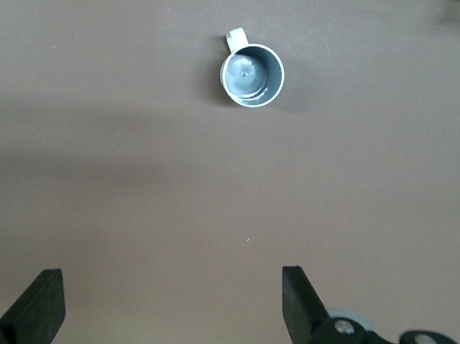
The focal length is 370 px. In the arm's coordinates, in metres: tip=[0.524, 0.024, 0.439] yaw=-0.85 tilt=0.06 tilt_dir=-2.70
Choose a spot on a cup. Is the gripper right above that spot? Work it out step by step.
Cup: pixel (252, 69)
Going straight down, the gripper lands at: (193, 128)
Offset right in the picture ≈ 0.093 m
Offset up in the picture ≈ 0.092 m
Picture right, in the arm's axes = (cos(yaw), sin(yaw)) = (cos(-0.85), sin(-0.85)) = (0.660, -0.751)
Picture up, in the arm's axes = (-sin(yaw), cos(yaw)) = (0.751, 0.660)
Move = offset right × picture right + offset up × picture up = 0.093 × (0.660, -0.751) + 0.092 × (0.751, 0.660) = (0.130, -0.009) m
Goal = tip + move = (0.524, 0.024) + (0.130, -0.009) = (0.654, 0.015) m
Distance to move = √(0.130² + (-0.009)²) = 0.130 m
Lined up (within 0.02 m)? 0.130 ≥ 0.02, so no
